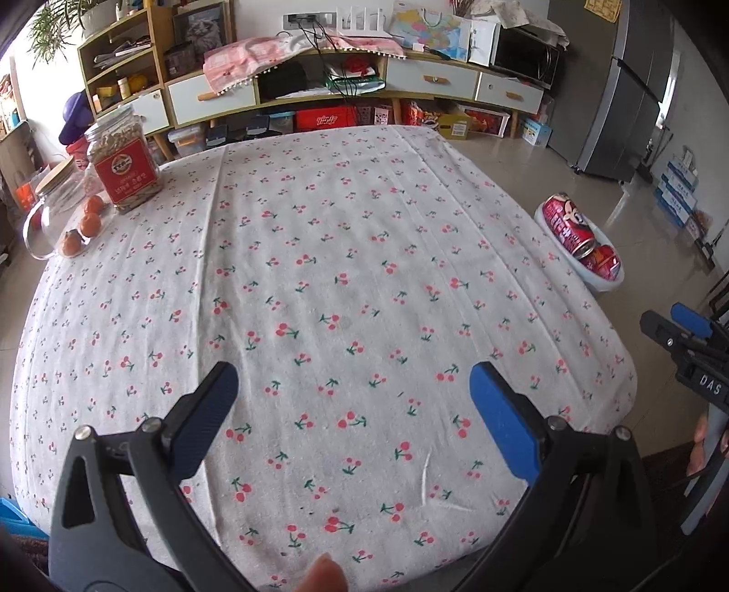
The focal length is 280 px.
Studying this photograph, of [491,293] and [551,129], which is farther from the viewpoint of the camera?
[551,129]

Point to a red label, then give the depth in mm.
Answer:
(125, 169), 271 mm

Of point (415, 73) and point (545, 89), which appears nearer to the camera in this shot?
point (415, 73)

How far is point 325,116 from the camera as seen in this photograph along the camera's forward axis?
1.110m

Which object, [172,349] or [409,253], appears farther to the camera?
[409,253]

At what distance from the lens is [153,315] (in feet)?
0.702

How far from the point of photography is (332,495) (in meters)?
0.142

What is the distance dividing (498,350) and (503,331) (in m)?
0.020

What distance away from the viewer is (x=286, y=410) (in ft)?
0.585

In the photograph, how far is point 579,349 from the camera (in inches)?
7.89

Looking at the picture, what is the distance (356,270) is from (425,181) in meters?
0.184

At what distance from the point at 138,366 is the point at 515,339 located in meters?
0.328

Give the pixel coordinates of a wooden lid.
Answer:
(55,176)

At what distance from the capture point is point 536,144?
1307 millimetres

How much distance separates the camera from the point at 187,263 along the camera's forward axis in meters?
0.252

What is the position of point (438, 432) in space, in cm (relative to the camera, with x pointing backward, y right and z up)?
(-16.8, 5.9, -10.1)

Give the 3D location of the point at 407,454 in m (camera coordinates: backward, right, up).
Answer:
(-0.160, 0.036, -0.112)

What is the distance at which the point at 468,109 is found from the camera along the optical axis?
1.168 m

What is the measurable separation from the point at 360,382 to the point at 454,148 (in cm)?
43.6
